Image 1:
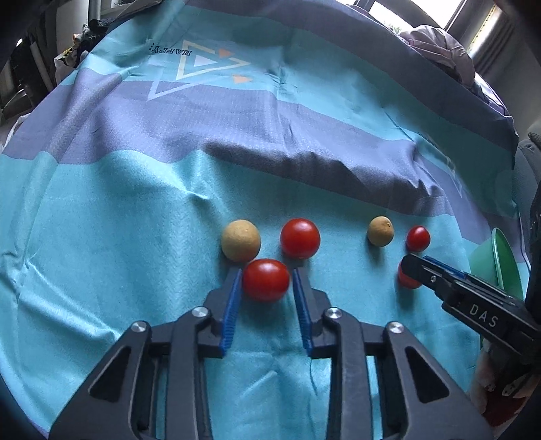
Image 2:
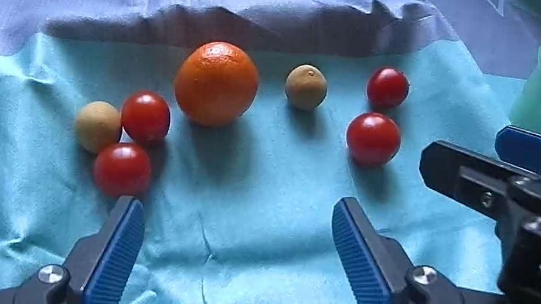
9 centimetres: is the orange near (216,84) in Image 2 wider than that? No
